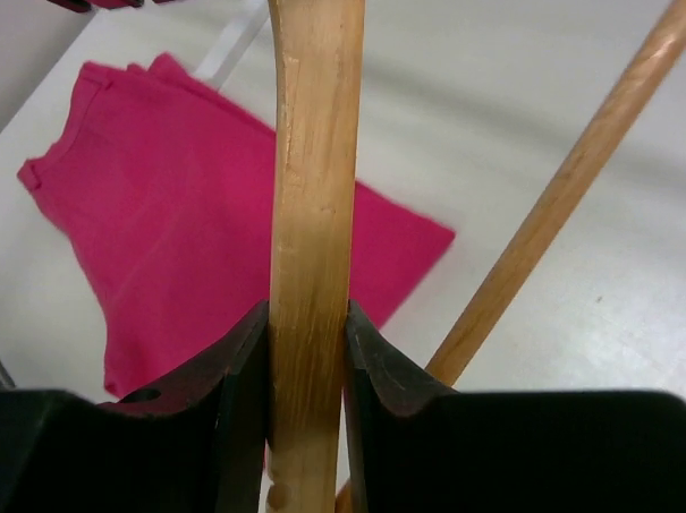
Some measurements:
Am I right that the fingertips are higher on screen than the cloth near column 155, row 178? no
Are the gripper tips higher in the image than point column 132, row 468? yes
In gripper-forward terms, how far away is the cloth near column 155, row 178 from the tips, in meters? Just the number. 0.294
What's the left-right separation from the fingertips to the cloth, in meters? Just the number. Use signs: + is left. +0.178
